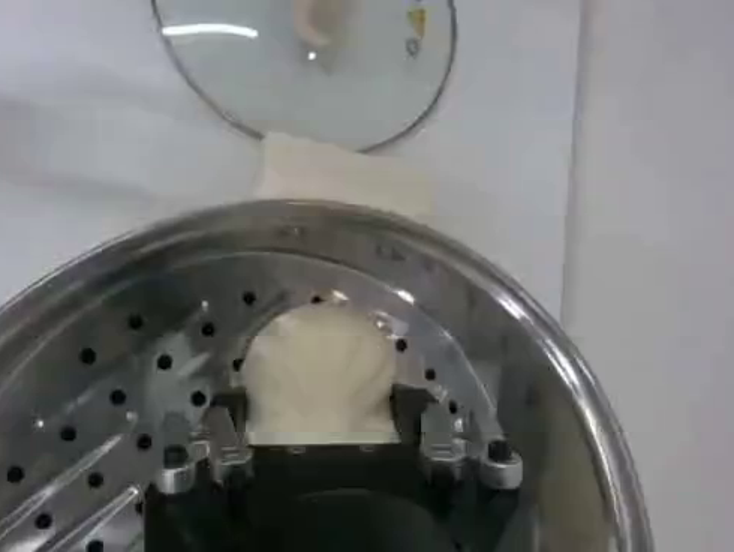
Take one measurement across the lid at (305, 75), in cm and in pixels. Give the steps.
True span ≈ 24.2 cm
Edge pixels: (183, 75), (447, 75)
Span in the image = 447 - 183 = 264 px
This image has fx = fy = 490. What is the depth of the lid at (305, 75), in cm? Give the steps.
Distance from the camera = focal length * true span / span in the image = 490 * 24.2 / 264 = 44.9 cm
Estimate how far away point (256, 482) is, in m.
0.125
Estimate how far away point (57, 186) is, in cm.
35.7
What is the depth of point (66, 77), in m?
0.369
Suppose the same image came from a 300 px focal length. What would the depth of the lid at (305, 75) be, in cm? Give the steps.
Distance from the camera = focal length * true span / span in the image = 300 * 24.2 / 264 = 27.5 cm
